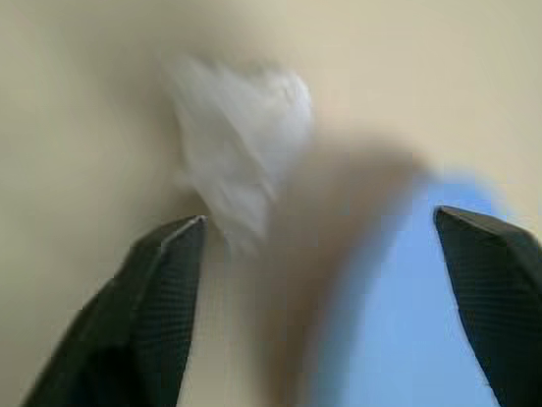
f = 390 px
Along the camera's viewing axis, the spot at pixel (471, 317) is 82 mm out.
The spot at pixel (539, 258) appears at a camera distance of 67 mm.
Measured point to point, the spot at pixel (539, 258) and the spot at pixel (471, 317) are 22 mm apart.
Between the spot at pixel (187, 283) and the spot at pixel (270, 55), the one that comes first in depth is the spot at pixel (187, 283).
